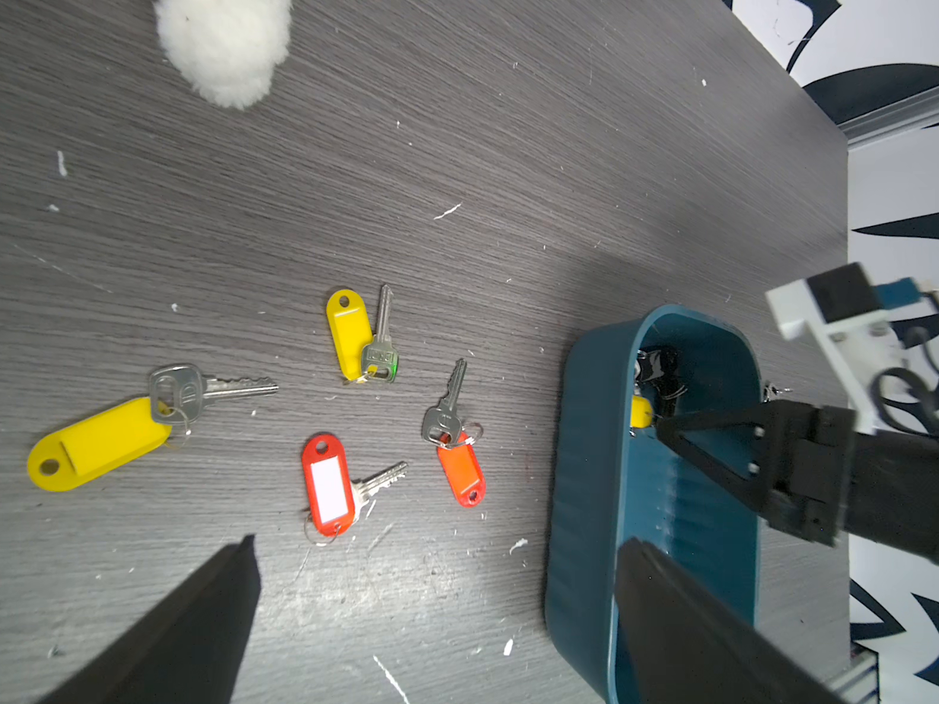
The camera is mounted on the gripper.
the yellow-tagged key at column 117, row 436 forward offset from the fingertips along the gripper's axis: 7 cm
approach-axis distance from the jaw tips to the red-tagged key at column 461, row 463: 13 cm
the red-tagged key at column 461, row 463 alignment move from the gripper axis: right: 2 cm; down: 9 cm
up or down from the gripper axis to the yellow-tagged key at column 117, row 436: down
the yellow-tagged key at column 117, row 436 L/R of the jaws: left
